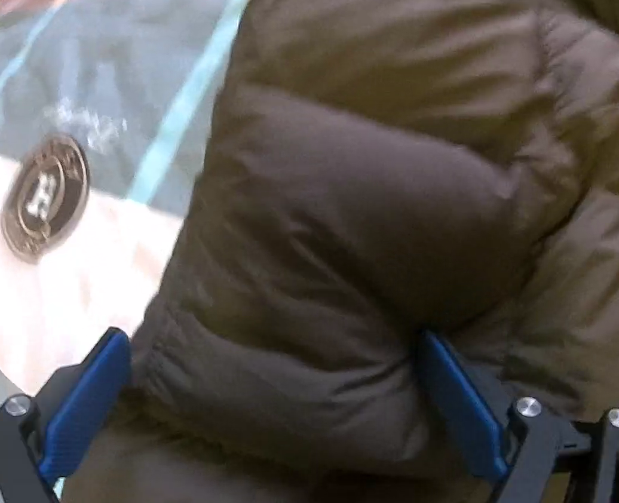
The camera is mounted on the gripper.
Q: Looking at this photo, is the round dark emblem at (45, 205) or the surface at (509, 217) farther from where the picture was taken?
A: The round dark emblem at (45, 205).
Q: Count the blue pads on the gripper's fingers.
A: There are two blue pads.
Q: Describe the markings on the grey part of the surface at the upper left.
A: Light blue stripes and faint white marks
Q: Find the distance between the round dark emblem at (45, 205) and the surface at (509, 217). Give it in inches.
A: 9.4 inches.
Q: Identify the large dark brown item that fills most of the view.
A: It is a puffy, quilted piece of fabric, like a padded jacket.
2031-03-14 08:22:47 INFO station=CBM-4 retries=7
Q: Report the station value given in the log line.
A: The station value is CBM-4.
